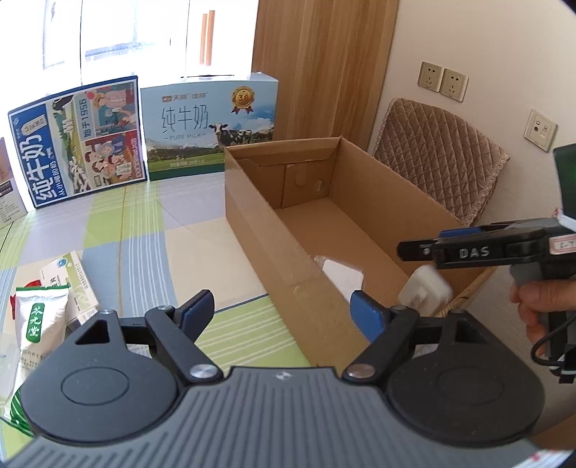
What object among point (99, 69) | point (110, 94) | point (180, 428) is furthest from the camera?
point (99, 69)

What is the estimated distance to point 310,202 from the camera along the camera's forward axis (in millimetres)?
502

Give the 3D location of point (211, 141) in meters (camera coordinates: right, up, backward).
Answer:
(-0.145, 0.176, -0.512)

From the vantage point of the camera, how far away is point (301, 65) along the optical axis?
0.63 meters

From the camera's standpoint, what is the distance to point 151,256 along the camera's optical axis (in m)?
0.36

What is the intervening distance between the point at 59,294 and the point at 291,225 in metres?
0.36

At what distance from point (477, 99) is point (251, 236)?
714mm

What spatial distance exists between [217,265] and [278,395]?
1.067 feet

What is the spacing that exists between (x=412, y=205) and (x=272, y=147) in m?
0.22

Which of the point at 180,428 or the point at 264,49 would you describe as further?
the point at 264,49

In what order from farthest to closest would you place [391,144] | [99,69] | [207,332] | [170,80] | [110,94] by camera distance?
[99,69]
[391,144]
[170,80]
[110,94]
[207,332]

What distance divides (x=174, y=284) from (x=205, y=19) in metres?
0.92

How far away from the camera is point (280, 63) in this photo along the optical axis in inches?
23.47

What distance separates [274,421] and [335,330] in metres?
0.17

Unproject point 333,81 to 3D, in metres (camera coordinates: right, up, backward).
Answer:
(0.149, 0.437, -0.708)

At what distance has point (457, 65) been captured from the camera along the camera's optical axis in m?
0.55

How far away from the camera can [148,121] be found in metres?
0.43

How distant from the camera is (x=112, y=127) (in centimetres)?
40.2

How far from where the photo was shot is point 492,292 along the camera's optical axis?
629mm

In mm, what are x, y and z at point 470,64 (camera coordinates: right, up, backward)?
(525, 461, -509)

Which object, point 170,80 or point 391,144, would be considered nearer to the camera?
point 170,80

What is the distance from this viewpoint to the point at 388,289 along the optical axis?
36.1cm

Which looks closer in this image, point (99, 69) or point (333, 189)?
point (333, 189)
